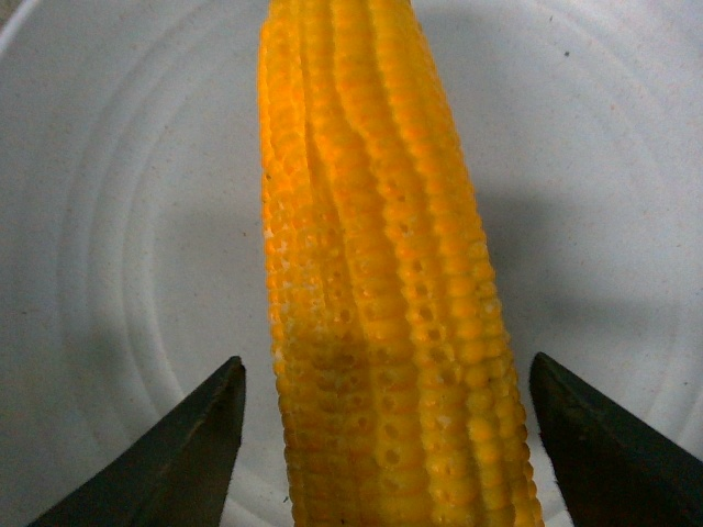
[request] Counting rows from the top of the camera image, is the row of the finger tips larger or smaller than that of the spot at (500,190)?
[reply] The row number is larger for the finger tips.
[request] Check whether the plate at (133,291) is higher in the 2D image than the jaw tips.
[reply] Yes.
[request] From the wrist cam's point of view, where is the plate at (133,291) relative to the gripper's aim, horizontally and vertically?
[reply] 70 mm left and 2 mm up.
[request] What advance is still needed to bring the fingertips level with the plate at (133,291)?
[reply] Looks like 28 mm.
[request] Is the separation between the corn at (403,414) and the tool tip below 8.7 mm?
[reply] No
